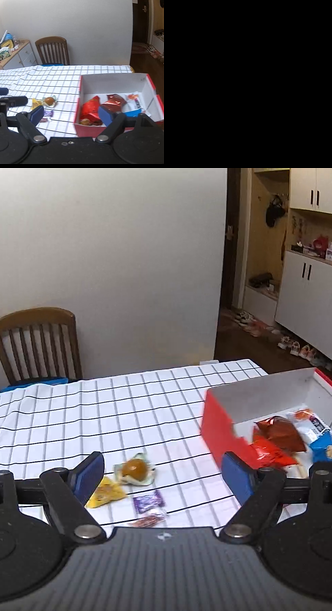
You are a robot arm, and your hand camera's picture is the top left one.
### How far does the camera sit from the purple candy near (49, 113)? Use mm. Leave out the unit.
400

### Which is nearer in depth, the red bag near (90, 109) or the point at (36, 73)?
red bag near (90, 109)

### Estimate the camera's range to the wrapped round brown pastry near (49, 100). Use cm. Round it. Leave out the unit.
43

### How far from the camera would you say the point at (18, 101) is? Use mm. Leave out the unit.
175

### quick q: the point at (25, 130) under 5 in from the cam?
Yes.

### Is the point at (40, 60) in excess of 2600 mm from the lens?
No.

